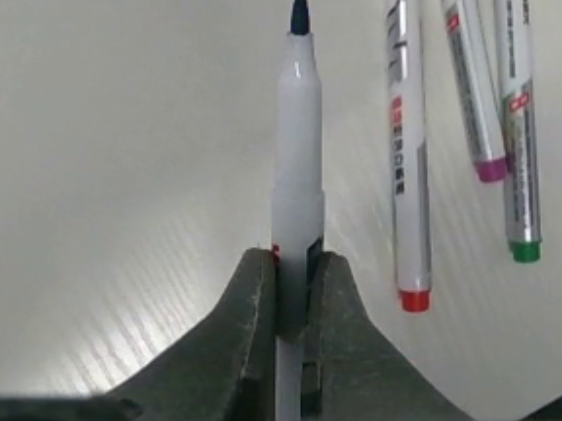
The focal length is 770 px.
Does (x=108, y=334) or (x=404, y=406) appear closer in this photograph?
(x=404, y=406)

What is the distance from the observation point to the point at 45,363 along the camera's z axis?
22.6cm

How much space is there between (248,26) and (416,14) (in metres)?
0.050

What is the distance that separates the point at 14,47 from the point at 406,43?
11.0 centimetres

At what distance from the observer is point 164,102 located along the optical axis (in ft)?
0.712

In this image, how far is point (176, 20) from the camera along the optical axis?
21.3cm

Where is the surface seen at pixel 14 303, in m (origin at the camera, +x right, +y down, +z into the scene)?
(-0.074, 0.026, 0.220)

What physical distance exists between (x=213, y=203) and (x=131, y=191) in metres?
0.024

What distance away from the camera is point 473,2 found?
22.3 centimetres

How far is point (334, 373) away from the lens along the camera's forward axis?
0.088 meters

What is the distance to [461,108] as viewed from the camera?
0.771 ft

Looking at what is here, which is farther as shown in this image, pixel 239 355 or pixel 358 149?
pixel 358 149

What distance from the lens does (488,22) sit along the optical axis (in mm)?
231

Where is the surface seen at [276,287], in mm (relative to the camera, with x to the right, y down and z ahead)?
(-1, 12, 123)

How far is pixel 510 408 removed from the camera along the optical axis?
0.264 m

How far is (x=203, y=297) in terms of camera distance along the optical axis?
0.231 metres

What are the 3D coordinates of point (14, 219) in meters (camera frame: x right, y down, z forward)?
(-0.073, 0.002, 0.216)

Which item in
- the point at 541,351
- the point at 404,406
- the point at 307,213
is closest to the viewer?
the point at 404,406

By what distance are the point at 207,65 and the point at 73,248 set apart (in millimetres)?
64

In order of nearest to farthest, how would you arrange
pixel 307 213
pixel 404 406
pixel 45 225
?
pixel 404 406, pixel 307 213, pixel 45 225

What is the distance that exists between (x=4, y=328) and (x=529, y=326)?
6.56 inches

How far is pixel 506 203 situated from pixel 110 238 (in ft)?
0.407

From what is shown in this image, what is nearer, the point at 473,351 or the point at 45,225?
the point at 45,225
